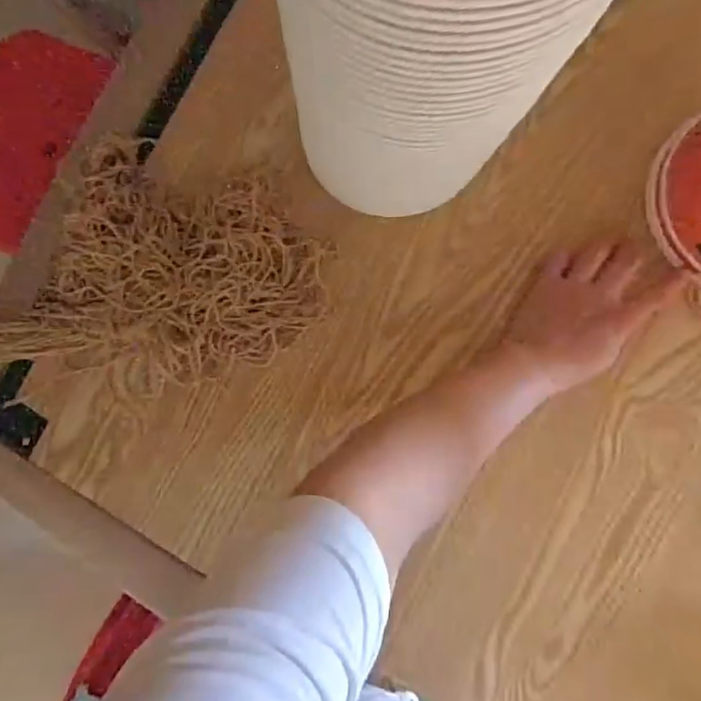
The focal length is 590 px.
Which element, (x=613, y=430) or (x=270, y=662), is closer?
(x=270, y=662)

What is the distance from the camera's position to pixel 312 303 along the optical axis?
519mm

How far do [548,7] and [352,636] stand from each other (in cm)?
28.2

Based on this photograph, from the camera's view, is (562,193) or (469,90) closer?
(469,90)

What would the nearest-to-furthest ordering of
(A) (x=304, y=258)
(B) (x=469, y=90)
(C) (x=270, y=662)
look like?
(C) (x=270, y=662), (B) (x=469, y=90), (A) (x=304, y=258)

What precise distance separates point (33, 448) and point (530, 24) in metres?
0.519

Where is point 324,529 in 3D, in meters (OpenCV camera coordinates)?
(-0.016, 0.087, 0.307)

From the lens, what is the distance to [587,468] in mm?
540

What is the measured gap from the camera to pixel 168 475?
529mm

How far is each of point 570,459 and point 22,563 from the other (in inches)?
18.85

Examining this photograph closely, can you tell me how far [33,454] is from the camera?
20.73 inches

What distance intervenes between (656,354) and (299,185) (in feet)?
1.079

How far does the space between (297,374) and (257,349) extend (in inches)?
1.66

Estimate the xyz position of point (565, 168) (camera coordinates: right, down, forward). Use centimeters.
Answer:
(18.3, -16.3, 54.3)

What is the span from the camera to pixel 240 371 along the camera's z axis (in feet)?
1.732

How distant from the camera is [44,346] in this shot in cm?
51.2

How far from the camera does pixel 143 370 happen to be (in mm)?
523

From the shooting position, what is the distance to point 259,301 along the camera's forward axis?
50.8cm

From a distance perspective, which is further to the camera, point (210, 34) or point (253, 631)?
point (210, 34)

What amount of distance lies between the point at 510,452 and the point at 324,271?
0.218 meters

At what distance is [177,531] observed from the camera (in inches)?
20.83

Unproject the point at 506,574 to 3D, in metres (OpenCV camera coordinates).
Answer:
(0.122, 0.181, 0.541)

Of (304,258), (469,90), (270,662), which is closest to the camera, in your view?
(270,662)
